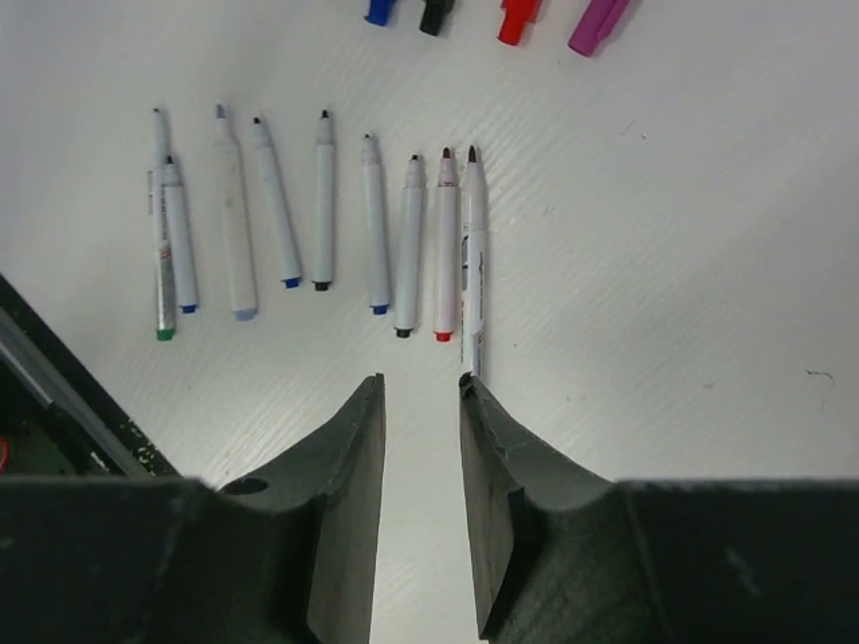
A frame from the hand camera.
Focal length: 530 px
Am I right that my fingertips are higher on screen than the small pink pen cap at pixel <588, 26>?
No.

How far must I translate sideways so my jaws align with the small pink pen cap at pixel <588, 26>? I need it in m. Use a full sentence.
Measured left/right from the fingertips, the small pink pen cap at pixel <588, 26> sits 0.062 meters to the right.

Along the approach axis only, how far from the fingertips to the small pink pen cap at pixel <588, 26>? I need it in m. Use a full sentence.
The small pink pen cap at pixel <588, 26> lies ahead of the gripper tips, along the gripper axis, by 0.130 meters.

